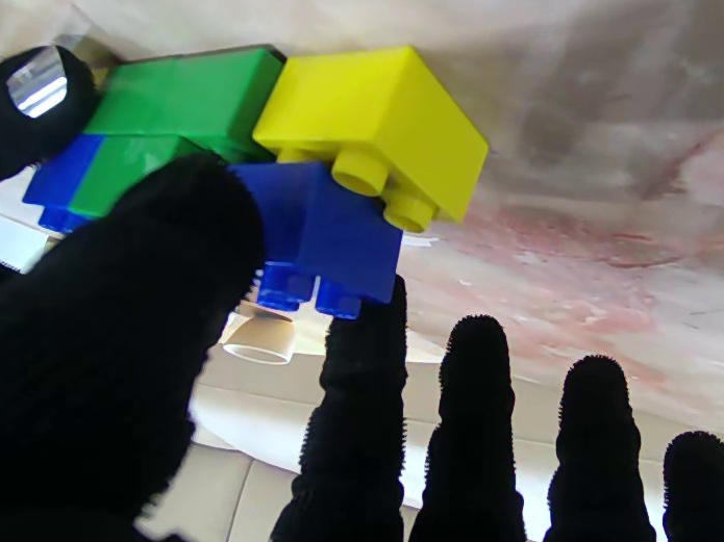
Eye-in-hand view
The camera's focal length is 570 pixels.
Which object, the green brick near (182,95) or the blue brick near (318,225), has more distance to the camera? green brick
wondering how long the yellow brick near (375,126) is
Use mm. 46
How wide is the yellow brick near (375,126) where the fingers would close on it? Use mm. 27
